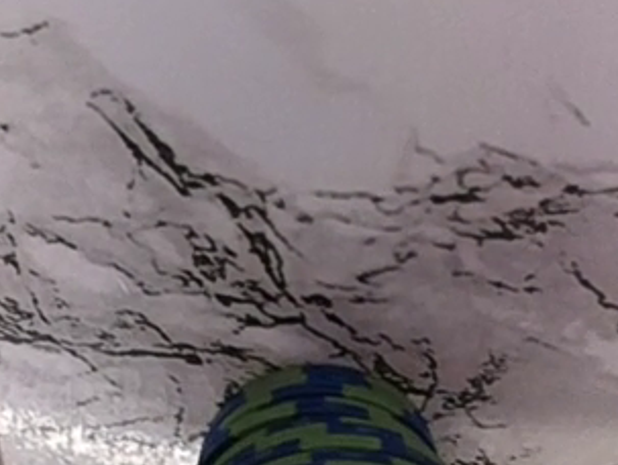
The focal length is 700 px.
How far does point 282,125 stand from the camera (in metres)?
0.103

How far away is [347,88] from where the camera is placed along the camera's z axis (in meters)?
0.102

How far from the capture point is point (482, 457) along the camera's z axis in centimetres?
11.9

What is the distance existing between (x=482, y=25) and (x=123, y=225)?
0.206 ft

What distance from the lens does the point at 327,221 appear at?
4.22 inches

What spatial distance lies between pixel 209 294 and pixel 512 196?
50 millimetres

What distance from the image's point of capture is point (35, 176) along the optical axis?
0.346ft

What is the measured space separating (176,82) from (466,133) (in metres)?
0.044

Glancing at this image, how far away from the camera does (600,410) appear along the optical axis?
11.7 centimetres

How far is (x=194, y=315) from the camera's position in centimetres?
11.1

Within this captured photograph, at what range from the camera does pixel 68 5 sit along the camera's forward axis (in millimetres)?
99

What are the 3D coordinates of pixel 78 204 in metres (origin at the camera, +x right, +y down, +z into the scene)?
(-0.036, -0.004, 0.107)

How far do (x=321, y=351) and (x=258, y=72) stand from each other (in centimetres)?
4.5

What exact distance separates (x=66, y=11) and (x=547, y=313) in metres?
0.090

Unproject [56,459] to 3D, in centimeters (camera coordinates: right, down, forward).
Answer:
(-4.6, 4.2, 11.9)

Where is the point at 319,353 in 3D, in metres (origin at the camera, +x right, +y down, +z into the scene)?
(0.002, 0.020, 0.113)

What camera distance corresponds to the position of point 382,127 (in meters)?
0.104

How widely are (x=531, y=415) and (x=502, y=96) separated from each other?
0.055m
